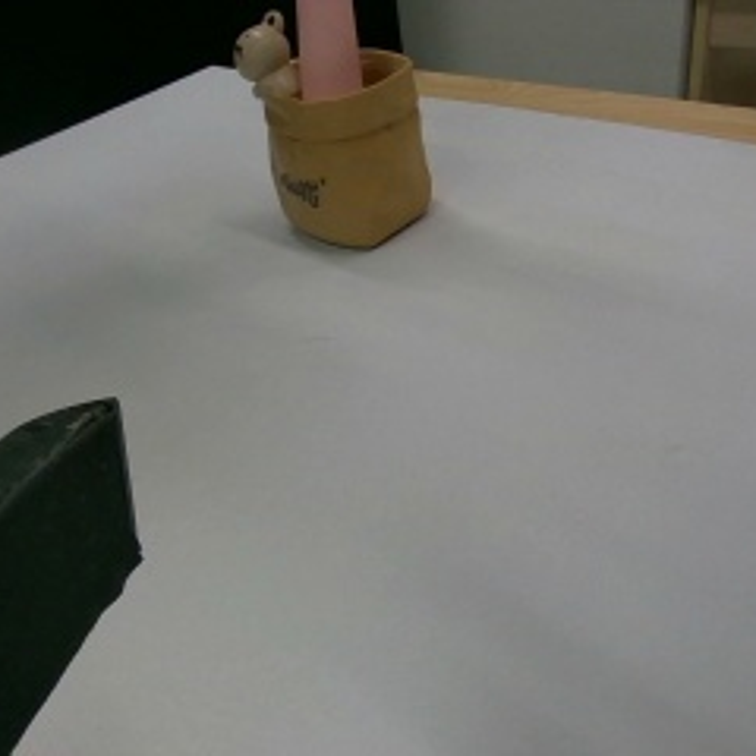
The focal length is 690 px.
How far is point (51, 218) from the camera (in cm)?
45.1
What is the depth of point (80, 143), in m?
0.567
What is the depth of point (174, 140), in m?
0.531
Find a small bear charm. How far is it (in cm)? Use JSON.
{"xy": [263, 55], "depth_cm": 31.4}
